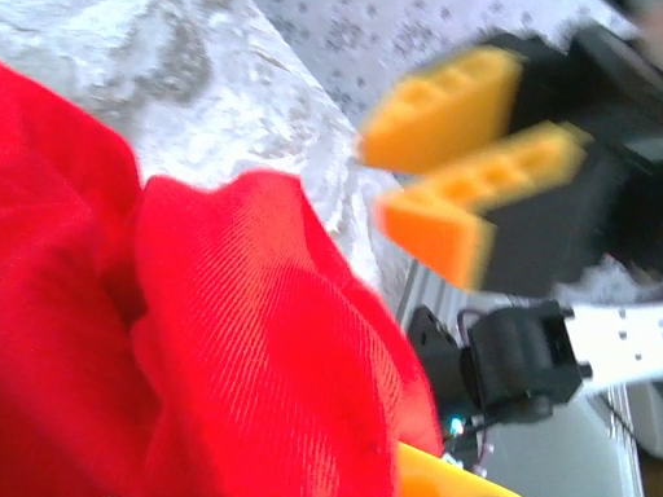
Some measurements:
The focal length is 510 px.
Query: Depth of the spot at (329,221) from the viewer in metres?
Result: 0.501
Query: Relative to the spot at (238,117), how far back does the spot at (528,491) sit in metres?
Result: 0.103
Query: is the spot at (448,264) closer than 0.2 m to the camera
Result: yep
